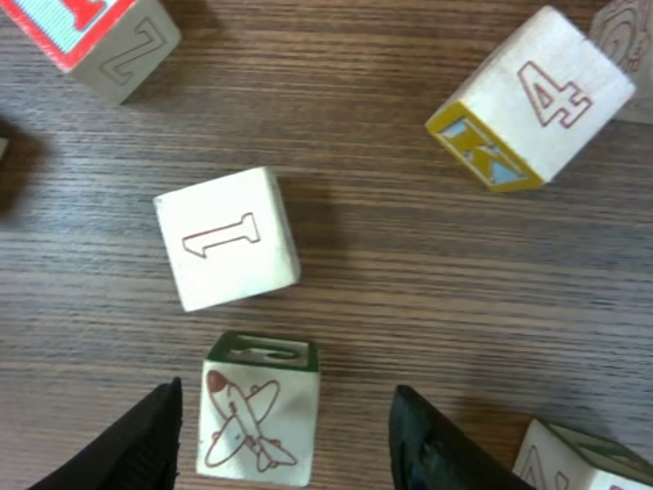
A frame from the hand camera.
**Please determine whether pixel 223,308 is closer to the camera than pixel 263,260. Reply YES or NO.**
NO

